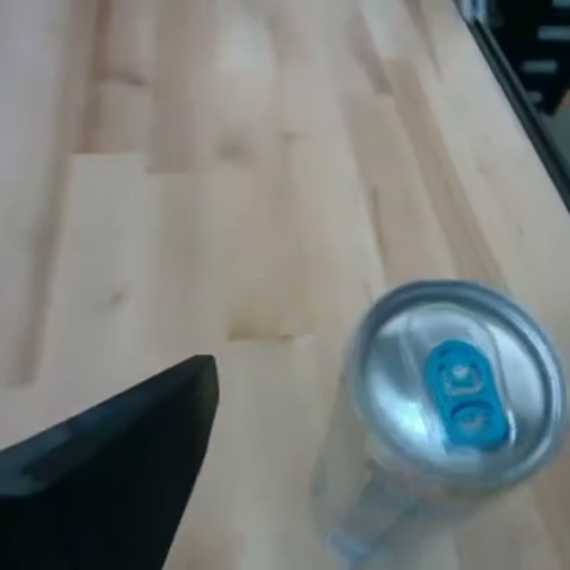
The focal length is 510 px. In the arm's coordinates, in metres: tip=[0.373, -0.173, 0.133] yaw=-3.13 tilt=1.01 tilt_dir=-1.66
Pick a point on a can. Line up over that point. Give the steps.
Can: pixel (450, 410)
Going straight down, the gripper lands at: (395, 392)
Offset right in the picture ~ 0.012 m
Offset up in the picture ~ -0.004 m
Picture right, in the arm's axes = (cos(yaw), sin(yaw)) = (cos(-3.13), sin(-3.13)) = (-1.000, -0.012)
Picture up, in the arm's axes = (-sin(yaw), cos(yaw)) = (0.012, -1.000)
Move = offset right * picture right + offset up * picture up = 0.012 * (-1.000, -0.012) + (-0.004) * (0.012, -1.000) = (-0.012, 0.004) m
New position = tip + move = (0.373, -0.173) + (-0.012, 0.004) = (0.361, -0.169) m
Distance to move = sqrt((-0.012)**2 + 0.004**2) = 0.013 m
Lined up before the move (within 0.02 m)? 0.013 < 0.02, so yes
